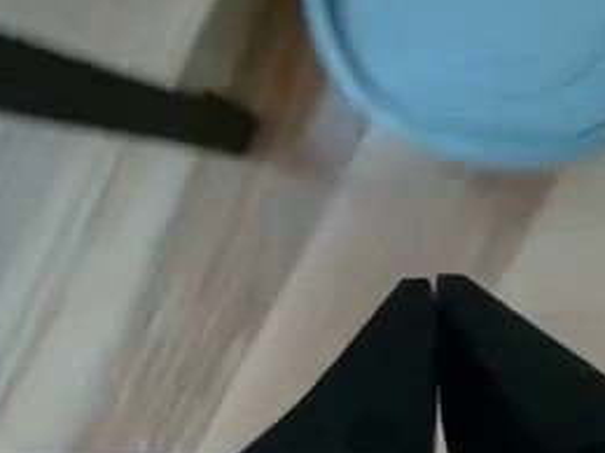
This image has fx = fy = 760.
How far is the surface at (230, 136) from me, looking through this camera? 16.8 centimeters
How far away does the surface at (192, 22) sit from the point where this was shot? 14.0 centimeters
At what distance from the camera does the surface at (384, 85) appear? 12.3 centimeters
Measure the surface at (377, 360) to the surface at (192, 22), straight line. 8.6 centimeters
Say the depth of the surface at (66, 304). 19.9 centimeters
Is it the surface at (330, 423) or the surface at (456, 40) that's farther from the camera? The surface at (456, 40)
